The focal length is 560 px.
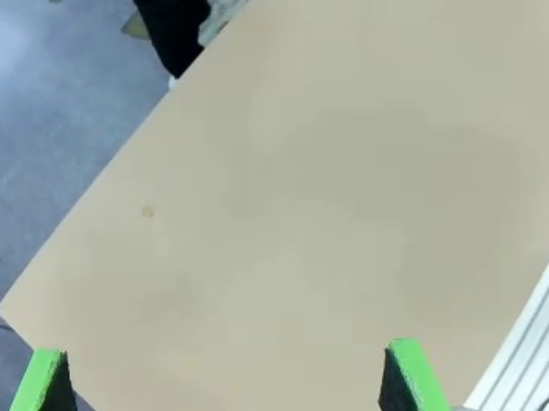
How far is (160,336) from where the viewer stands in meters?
0.718

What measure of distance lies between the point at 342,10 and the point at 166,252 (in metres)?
0.467

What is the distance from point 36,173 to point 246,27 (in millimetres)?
1277

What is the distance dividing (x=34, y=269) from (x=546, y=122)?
2.563ft

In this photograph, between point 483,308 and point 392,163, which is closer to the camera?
point 483,308

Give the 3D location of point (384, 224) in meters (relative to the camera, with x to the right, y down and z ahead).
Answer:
(0.146, 0.025, 0.735)

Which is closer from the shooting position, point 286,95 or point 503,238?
point 503,238

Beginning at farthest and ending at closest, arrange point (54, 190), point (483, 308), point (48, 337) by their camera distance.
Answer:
point (54, 190)
point (48, 337)
point (483, 308)

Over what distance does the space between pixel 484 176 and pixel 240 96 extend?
37.1 cm

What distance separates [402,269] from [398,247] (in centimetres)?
2.9

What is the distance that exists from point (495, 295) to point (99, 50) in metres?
1.761

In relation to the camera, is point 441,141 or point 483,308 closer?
point 483,308

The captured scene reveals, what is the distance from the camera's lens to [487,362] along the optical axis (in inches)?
25.96

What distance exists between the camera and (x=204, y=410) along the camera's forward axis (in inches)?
26.79

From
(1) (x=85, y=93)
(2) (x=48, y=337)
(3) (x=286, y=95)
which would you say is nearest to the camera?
(2) (x=48, y=337)

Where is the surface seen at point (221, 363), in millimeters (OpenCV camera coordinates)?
(-65, 203, 698)

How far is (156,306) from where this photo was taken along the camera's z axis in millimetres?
732

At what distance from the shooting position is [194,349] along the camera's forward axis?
0.708 meters

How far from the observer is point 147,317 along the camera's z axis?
0.728 meters

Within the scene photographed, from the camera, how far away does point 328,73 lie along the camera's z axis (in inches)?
32.24

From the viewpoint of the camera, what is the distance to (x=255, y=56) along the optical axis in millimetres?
845

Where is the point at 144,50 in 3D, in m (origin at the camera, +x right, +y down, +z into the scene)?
(-0.470, -0.571, 1.965)

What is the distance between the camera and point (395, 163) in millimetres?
761
